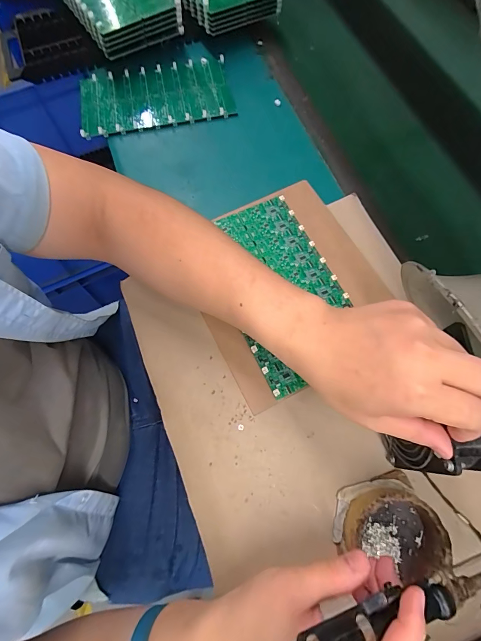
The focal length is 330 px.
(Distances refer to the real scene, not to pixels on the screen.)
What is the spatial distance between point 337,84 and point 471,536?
72.4cm

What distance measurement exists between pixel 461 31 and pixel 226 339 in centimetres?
90.5

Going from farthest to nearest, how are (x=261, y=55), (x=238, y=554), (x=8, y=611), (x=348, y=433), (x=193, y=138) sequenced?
1. (x=261, y=55)
2. (x=193, y=138)
3. (x=348, y=433)
4. (x=238, y=554)
5. (x=8, y=611)

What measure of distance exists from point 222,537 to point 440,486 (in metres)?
0.23

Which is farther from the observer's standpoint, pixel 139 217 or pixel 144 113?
pixel 144 113

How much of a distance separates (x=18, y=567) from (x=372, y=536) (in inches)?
12.15

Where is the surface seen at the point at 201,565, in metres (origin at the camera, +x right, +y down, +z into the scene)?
(-0.058, 0.359, 0.483)

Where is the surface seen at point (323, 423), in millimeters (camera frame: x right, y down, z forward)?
(92, 114, 365)

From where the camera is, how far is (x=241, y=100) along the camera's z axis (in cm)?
54.7

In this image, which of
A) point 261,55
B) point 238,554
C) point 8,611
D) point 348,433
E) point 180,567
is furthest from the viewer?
point 261,55

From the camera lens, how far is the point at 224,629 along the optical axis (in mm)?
255

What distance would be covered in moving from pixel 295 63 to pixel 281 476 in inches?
27.12

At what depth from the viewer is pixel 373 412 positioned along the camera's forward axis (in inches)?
9.11

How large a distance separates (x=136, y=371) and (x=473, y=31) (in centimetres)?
100.8

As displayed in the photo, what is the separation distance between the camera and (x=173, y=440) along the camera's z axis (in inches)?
14.52

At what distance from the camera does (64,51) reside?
0.58 metres

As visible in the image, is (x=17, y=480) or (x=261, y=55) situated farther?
(x=261, y=55)

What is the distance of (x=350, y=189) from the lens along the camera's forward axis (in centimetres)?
48.1

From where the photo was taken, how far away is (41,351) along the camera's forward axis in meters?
0.35

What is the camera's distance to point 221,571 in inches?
12.88

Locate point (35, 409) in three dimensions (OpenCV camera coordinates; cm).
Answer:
(-19.1, 8.4, 30.8)

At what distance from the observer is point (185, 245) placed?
0.30m

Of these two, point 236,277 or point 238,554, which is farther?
point 238,554
